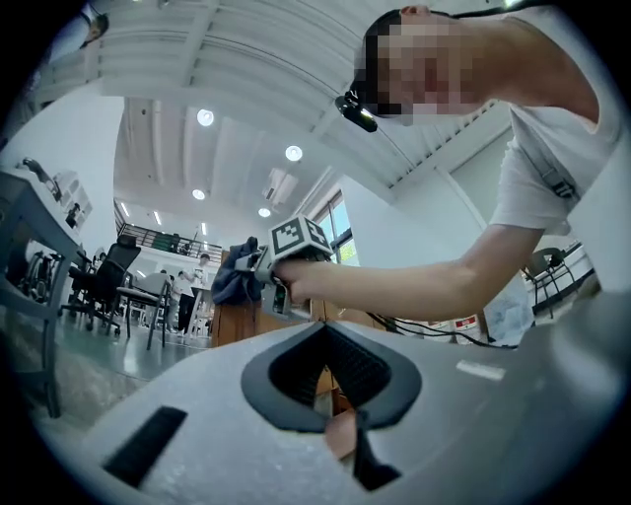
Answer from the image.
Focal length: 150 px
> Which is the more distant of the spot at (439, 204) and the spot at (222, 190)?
The spot at (222, 190) is deeper.
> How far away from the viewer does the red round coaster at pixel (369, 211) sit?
There isn't a red round coaster in this view.
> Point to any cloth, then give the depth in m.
(235, 281), 0.27 m
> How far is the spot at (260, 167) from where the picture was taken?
5.31 m.
